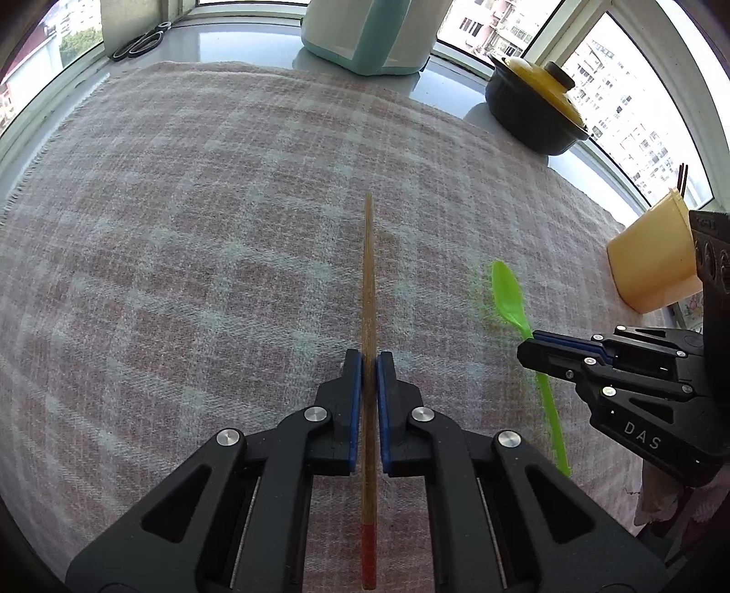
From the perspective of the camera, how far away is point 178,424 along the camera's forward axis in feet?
0.320

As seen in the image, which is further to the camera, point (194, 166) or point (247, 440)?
point (194, 166)

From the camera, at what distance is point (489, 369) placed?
154mm

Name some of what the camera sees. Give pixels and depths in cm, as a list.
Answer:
- wooden chopstick [367,292]: 14.2 cm

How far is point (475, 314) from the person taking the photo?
0.166 metres

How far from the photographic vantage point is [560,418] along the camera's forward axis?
156 mm

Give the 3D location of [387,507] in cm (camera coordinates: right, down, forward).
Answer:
(1.0, 11.0, 10.9)

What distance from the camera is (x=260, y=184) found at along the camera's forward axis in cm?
15.7

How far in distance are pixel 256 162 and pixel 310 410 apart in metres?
0.156

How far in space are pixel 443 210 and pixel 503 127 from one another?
23.0cm

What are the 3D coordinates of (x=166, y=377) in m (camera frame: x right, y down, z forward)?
(-0.095, 0.042, 0.104)

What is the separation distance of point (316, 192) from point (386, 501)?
0.590 feet

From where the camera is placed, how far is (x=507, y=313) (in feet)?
0.528

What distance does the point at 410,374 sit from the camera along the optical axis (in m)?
0.140

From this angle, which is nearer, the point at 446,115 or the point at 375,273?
the point at 375,273

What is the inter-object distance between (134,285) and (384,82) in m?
0.303

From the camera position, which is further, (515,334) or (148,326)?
(515,334)

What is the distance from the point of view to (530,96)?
0.232m
